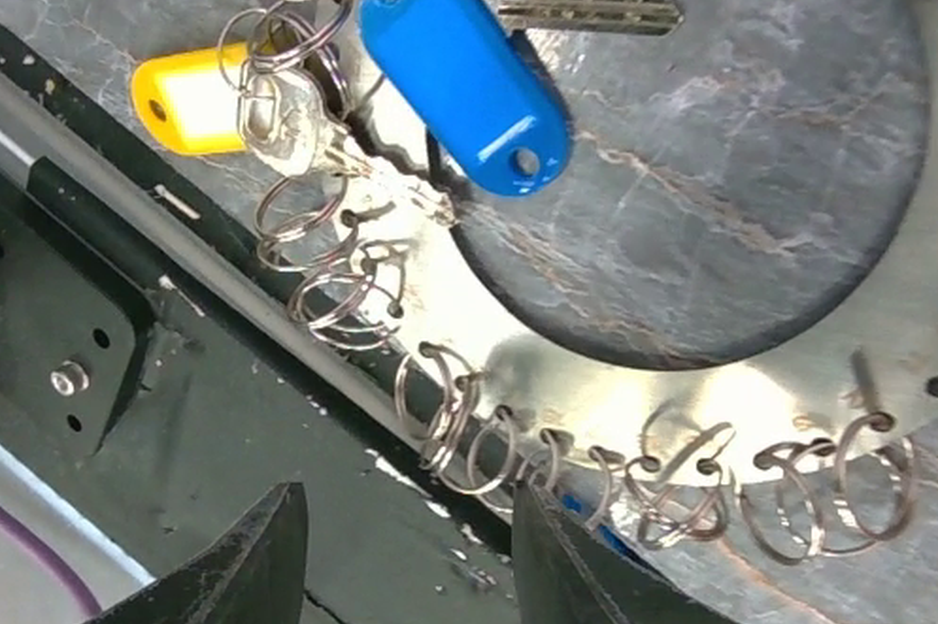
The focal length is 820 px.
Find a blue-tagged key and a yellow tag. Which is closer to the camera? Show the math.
Blue-tagged key: pixel (470, 85), depth ≈ 14.8 cm
Yellow tag: pixel (185, 98), depth ≈ 17.9 cm
Comparison: 14.8 < 17.9
Closer to the camera: blue-tagged key
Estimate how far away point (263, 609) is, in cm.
10.2
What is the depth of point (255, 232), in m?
0.197
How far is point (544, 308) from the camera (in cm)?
17.1
